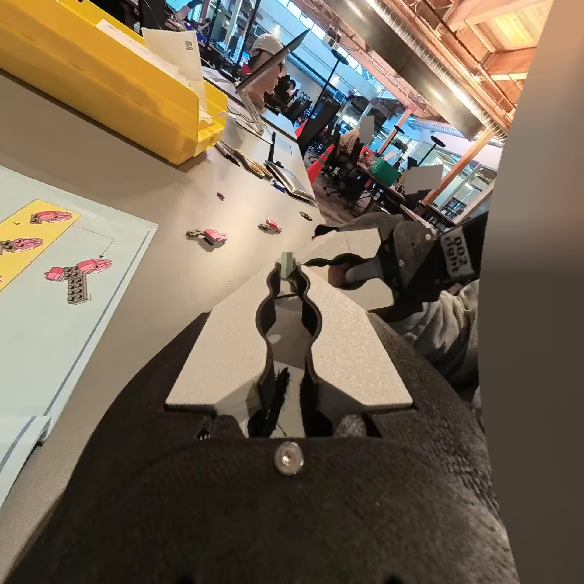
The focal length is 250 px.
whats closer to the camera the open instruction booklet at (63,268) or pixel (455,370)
the open instruction booklet at (63,268)

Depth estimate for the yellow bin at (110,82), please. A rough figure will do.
31 centimeters

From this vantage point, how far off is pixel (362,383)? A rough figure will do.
7 centimeters

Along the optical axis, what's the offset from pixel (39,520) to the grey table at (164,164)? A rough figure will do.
27 centimeters

